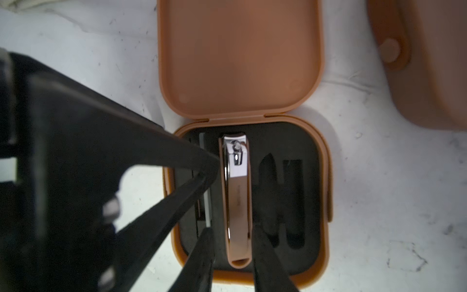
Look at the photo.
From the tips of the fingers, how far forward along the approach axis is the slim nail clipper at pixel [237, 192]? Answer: 1.8 centimetres
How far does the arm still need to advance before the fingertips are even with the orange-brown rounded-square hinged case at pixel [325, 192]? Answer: 1.6 centimetres
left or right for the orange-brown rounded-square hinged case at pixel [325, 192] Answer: Right
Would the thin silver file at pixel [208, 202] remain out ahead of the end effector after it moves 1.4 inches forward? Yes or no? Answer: No
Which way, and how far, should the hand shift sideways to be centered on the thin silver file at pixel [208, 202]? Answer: Left by 1.6 centimetres
